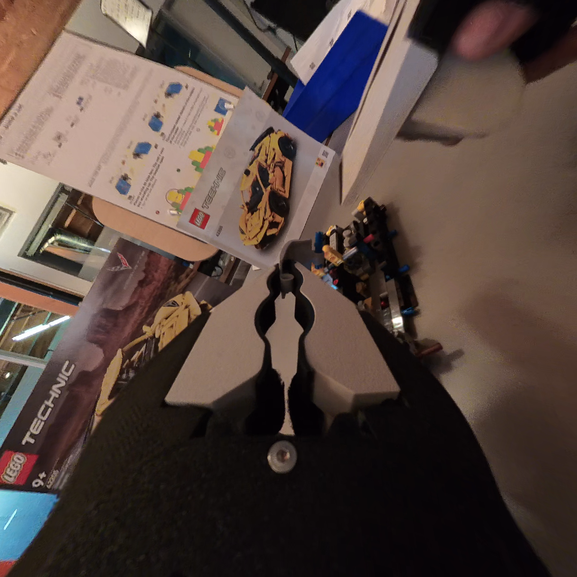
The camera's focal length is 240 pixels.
<question>Camera-to-surface at <424, 175> range? Use cm.</question>
<answer>about 23.7 cm</answer>
<question>What distance separates the surface at <560, 474> from the camera? Use cm.</question>
<answer>about 9.9 cm</answer>
<question>Distance, the surface at <119, 132> to the surface at <401, 373>? Use cm.</question>
<answer>about 59.2 cm</answer>
<question>Find how much deeper the surface at <117, 219> is than the surface at <516, 475> in this image. Use cm.</question>
<answer>about 31.7 cm</answer>
